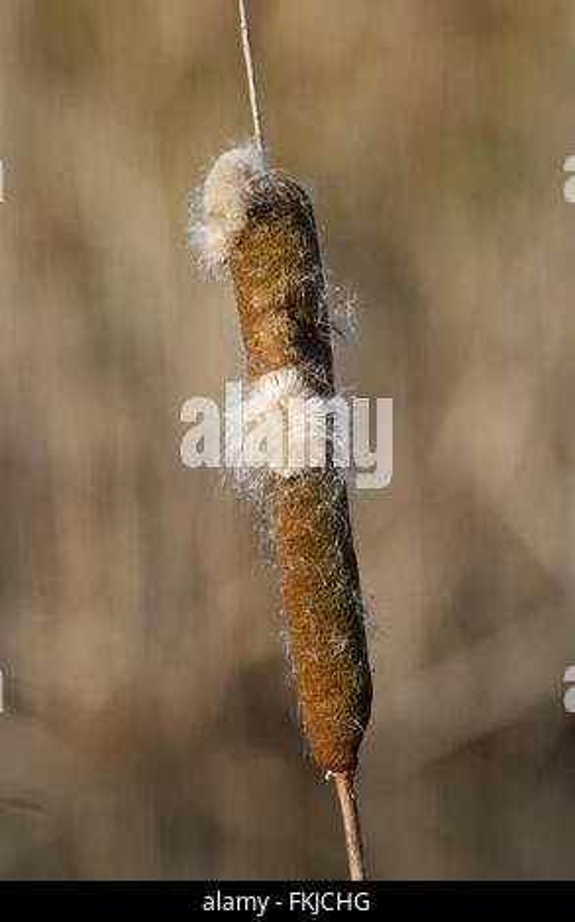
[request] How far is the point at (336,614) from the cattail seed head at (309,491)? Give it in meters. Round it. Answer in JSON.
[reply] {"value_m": 0.03}
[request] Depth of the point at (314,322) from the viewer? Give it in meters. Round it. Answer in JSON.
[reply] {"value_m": 0.42}
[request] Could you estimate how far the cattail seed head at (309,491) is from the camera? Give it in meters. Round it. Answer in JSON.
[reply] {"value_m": 0.42}
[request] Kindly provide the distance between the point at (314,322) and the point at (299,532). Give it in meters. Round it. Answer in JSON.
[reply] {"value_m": 0.06}
